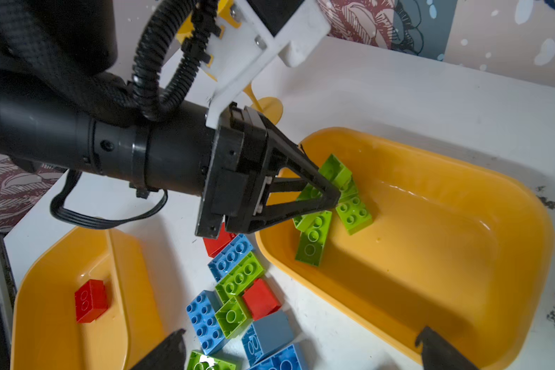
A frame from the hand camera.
To touch the green lego located at <313, 238> and then the blue lego located at <203, 308>, should the gripper travel to the left or right? Left.
In a swap of the green lego located at <313, 238> and the blue lego located at <203, 308>, is the green lego located at <313, 238>'s trip across the image toward the right or left? Left.
If rows were numbered upward starting from the bottom edge, which of the blue lego located at <203, 308> or the green lego located at <313, 238> would be in a higher-numbered row? The green lego.
